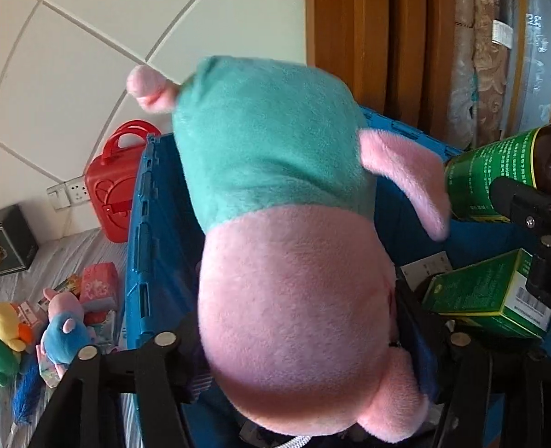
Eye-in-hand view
- From where this photo was taken, how far away is the point at (113, 282) (inches)? Leave out the unit.
= 20.9
- From where this photo was taken, how far away is the point at (368, 20) (inches)? Leave out the unit.
= 20.9
- From where this photo was taken, how far away is the point at (362, 256) (inches)? Leave out the unit.
= 3.5
- From where this photo was taken, how far away is the point at (386, 387) (inches)? Leave out the unit.
= 2.8
- From where this photo was taken, how far away is the point at (264, 295) (inches)? Leave out the unit.
= 3.1
- From where this photo was taken, how far away is the point at (271, 303) (inches)? Leave out the unit.
= 3.0
